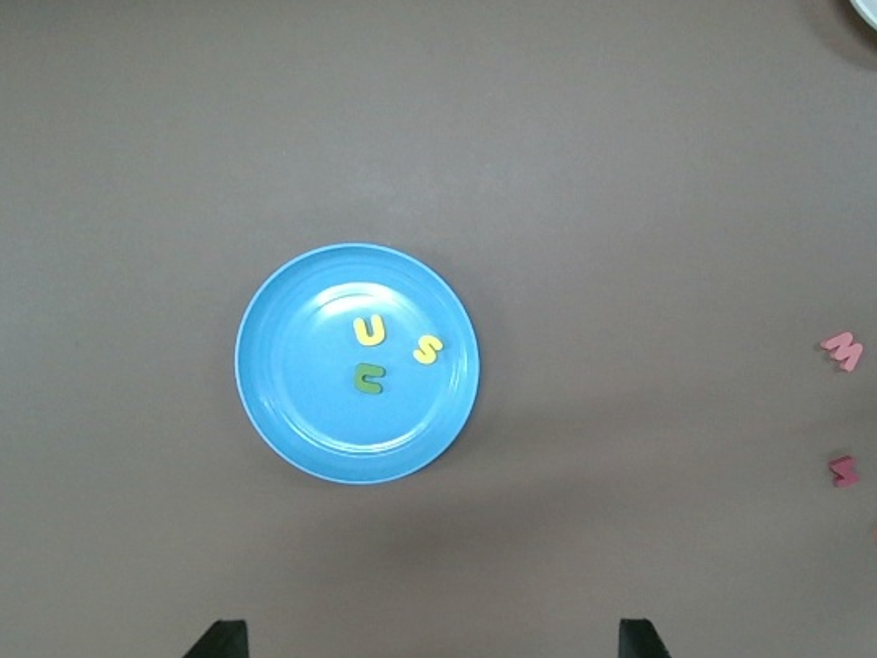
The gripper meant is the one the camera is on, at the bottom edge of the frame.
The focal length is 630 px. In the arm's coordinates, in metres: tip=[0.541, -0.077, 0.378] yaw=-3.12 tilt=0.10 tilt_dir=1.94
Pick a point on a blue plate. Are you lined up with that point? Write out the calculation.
Blue plate: at (357, 344)
Spot straight below the gripper: (447, 390)
Error right in the picture ≈ -0.074 m
Error up in the picture ≈ 0.040 m
Picture right, in the arm's axes = (cos(yaw), sin(yaw)) = (cos(-3.12), sin(-3.12)) = (-1.000, -0.022)
Picture up, in the arm's axes = (-sin(yaw), cos(yaw)) = (0.022, -1.000)
Move = error right * picture right + error up * picture up = -0.074 * (-1.000, -0.022) + 0.040 * (0.022, -1.000) = (0.075, -0.038) m
Goal = tip + move = (0.541, -0.077) + (0.075, -0.038) = (0.616, -0.115) m
Length of the move = sqrt(0.075^2 + (-0.038)^2) = 0.084 m
Lined up (within 0.02 m)? 0.084 >= 0.02, so no
